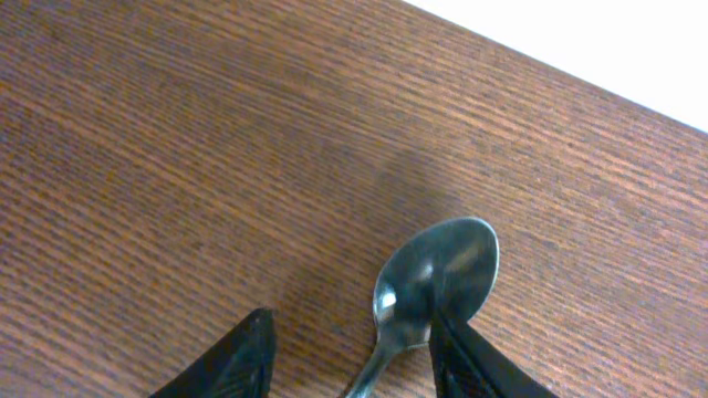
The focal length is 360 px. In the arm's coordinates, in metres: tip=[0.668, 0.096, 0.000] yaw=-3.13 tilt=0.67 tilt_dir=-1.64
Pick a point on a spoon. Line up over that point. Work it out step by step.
Spoon: at (436, 275)
Going straight down, the gripper lands at: (350, 324)
Offset right in the picture ≈ 0.023 m
Offset up in the picture ≈ 0.013 m
Picture right, in the arm's axes = (cos(yaw), sin(yaw)) = (cos(-3.13), sin(-3.13)) = (-1.000, -0.012)
Picture up, in the arm's axes = (-sin(yaw), cos(yaw)) = (0.012, -1.000)
Move = offset right × picture right + offset up × picture up = 0.023 × (-1.000, -0.012) + 0.013 × (0.012, -1.000) = (-0.023, -0.013) m
Target = tip + move = (0.668, 0.096) + (-0.023, -0.013) = (0.645, 0.083) m
Distance to move = √((-0.023)² + (-0.013)²) = 0.026 m
Lined up already (within 0.02 m)? 0.026 ≥ 0.02, so no
